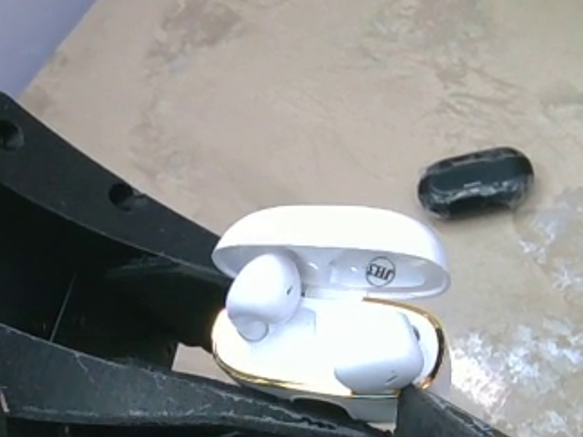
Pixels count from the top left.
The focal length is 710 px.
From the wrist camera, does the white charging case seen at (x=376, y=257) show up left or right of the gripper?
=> right
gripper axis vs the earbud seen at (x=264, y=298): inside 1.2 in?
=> yep
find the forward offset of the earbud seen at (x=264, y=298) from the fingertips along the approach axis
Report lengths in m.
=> 0.019 m
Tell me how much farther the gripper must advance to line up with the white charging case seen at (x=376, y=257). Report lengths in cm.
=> 2.1 cm
